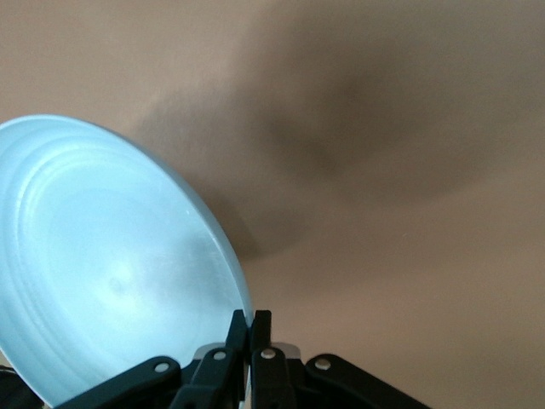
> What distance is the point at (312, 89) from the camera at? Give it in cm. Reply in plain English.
The z-distance from the camera to the point at (312, 89) is 28.0 centimeters.
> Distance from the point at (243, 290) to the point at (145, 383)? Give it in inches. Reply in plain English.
The 3D distance between the point at (145, 383) and the point at (243, 290) comes to 2.4 inches.
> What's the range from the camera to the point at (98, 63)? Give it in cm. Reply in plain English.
The point at (98, 63) appears at a camera distance of 33.4 centimeters.
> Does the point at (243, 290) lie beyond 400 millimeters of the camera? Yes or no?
no
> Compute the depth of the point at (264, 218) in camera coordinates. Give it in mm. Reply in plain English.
The point at (264, 218) has a depth from the camera of 379 millimeters.
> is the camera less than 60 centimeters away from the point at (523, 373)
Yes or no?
yes
